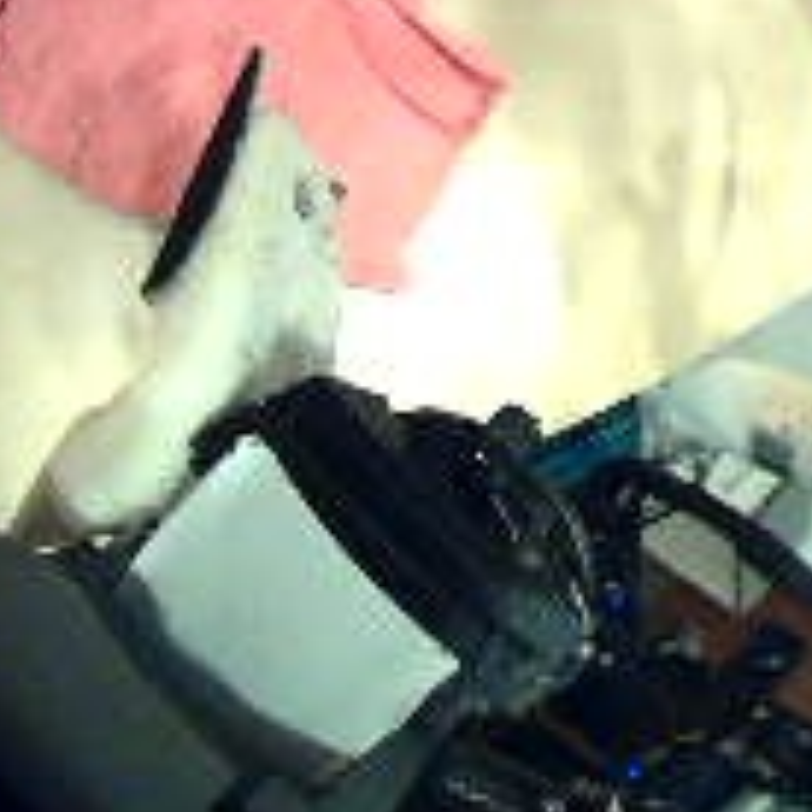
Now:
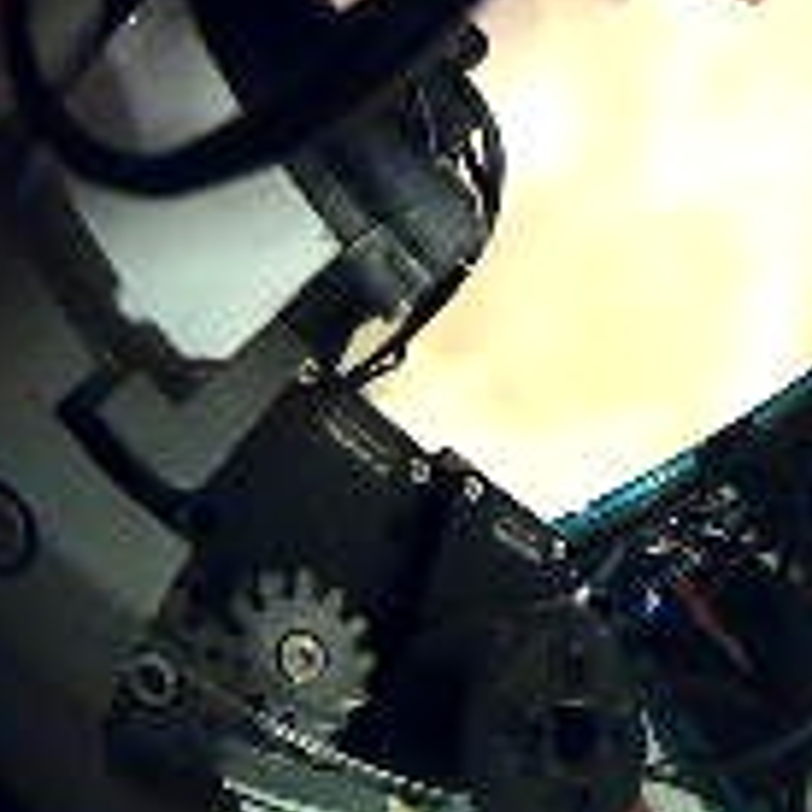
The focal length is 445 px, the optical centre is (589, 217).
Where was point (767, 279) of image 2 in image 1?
[487, 363]
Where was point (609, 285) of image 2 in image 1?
[372, 348]
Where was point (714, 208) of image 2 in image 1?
[441, 312]
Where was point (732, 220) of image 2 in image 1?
[454, 320]
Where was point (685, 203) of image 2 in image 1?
[421, 306]
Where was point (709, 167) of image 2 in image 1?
[436, 287]
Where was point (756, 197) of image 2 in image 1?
[471, 308]
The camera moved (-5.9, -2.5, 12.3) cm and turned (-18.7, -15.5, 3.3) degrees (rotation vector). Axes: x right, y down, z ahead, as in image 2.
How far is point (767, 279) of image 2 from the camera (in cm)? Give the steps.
In image 1: (487, 363)
Lens distortion: too large to triangulate
Estimated depth ~ 18.0 cm
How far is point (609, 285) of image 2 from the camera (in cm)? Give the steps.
In image 1: (372, 348)
Lens distortion: too large to triangulate
Estimated depth ~ 14.6 cm
